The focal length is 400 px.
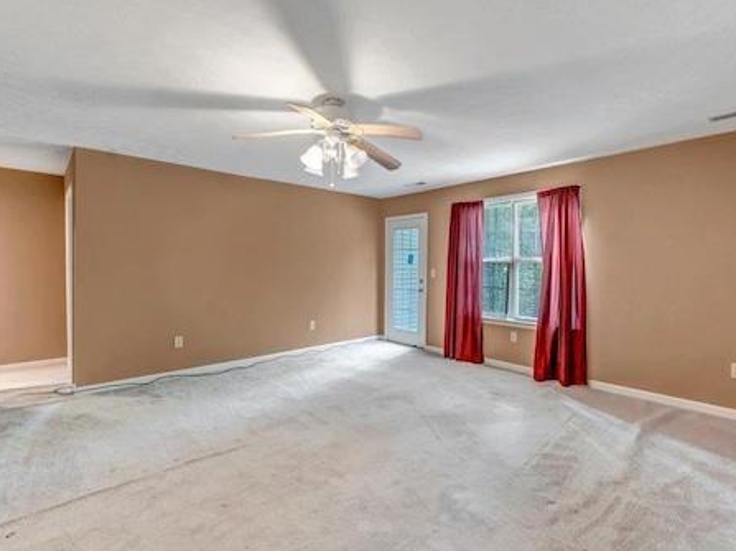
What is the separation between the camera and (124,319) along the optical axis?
431 cm

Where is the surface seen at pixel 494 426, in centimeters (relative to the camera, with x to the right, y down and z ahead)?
(99, 117, 303)

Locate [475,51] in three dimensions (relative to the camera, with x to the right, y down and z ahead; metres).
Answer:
(0.55, -1.14, 1.98)

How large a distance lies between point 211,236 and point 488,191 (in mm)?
3355

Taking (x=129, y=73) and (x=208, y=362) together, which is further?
(x=208, y=362)

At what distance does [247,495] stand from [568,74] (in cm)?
293

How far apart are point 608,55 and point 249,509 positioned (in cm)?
297

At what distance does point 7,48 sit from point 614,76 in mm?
3239

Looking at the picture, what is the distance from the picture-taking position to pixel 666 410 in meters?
3.22

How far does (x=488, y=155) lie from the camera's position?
3826 mm

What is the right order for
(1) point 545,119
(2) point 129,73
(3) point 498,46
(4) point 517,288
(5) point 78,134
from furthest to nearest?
(4) point 517,288, (5) point 78,134, (1) point 545,119, (2) point 129,73, (3) point 498,46

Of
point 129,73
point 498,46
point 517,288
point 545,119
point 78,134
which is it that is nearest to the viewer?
point 498,46

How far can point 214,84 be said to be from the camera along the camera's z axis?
2501 mm

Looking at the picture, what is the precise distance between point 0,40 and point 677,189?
15.4 feet

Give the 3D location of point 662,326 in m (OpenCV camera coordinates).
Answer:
(2.68, 0.46, 3.40)

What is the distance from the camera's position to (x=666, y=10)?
5.21 feet

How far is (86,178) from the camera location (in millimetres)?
4112

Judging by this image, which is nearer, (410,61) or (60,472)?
(410,61)

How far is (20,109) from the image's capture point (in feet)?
10.2

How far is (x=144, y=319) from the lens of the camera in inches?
174

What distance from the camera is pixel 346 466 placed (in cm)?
251

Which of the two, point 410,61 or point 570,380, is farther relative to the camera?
point 570,380

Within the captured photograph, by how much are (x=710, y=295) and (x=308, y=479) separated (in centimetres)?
345
